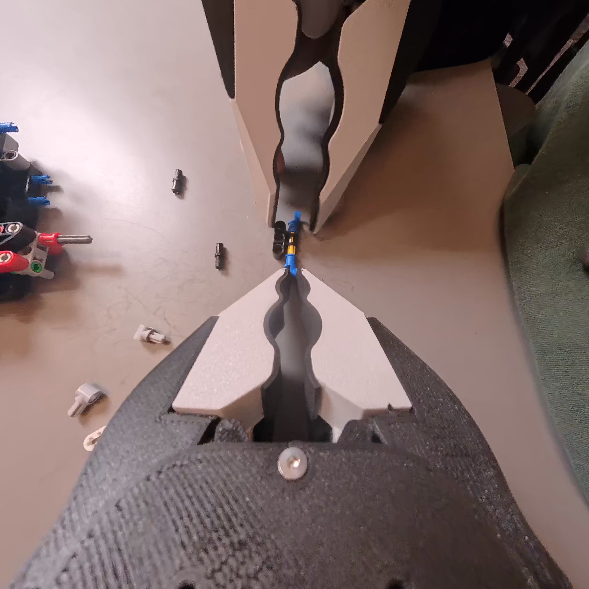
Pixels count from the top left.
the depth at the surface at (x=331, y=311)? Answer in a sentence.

The distance between the camera and the surface at (x=331, y=311) comes out to 9.9 centimetres.

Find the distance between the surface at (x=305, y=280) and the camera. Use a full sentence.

Seen from the camera, the surface at (x=305, y=280) lies at a depth of 11.9 centimetres.

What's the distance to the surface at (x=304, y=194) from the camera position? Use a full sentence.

From where the picture was taken, the surface at (x=304, y=194) is about 17.2 centimetres away.

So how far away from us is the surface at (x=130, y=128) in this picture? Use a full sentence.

The camera is separated from the surface at (x=130, y=128) by 17.5 centimetres.

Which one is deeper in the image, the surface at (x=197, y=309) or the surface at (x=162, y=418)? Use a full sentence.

Of the surface at (x=162, y=418) and the surface at (x=197, y=309), the more remote from the camera is the surface at (x=197, y=309).

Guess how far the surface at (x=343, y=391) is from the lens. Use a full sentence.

From the viewpoint of this photo, the surface at (x=343, y=391) is 6.8 centimetres away.

